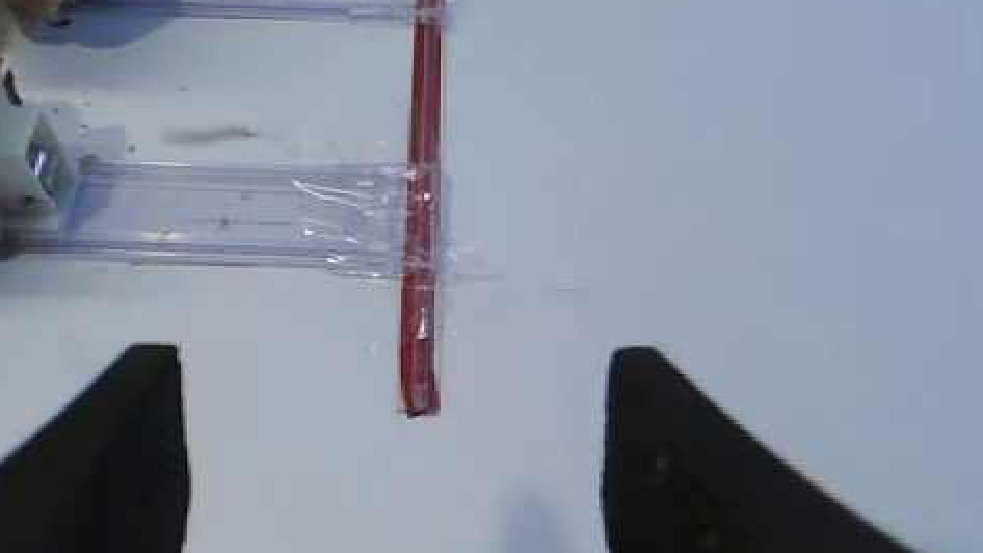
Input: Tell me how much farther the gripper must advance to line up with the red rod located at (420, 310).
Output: 0.178 metres
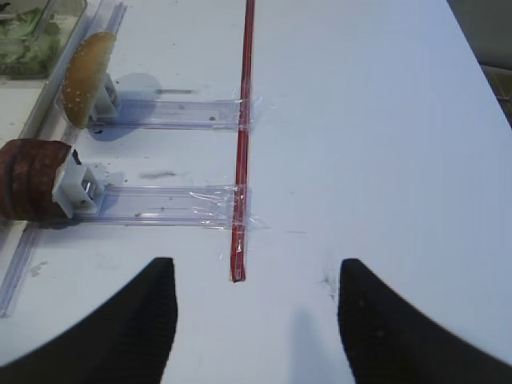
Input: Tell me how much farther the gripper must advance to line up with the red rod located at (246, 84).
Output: 0.340 metres
